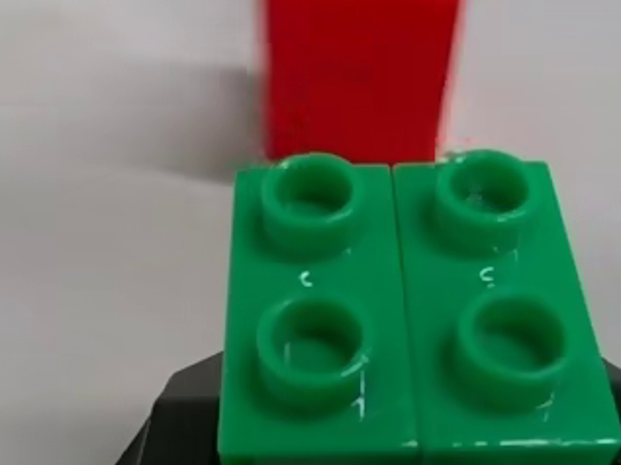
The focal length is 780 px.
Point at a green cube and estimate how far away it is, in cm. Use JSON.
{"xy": [316, 428], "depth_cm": 6.6}
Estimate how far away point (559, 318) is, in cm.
6.9
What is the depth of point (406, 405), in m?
0.067
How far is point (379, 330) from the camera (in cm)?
7.2
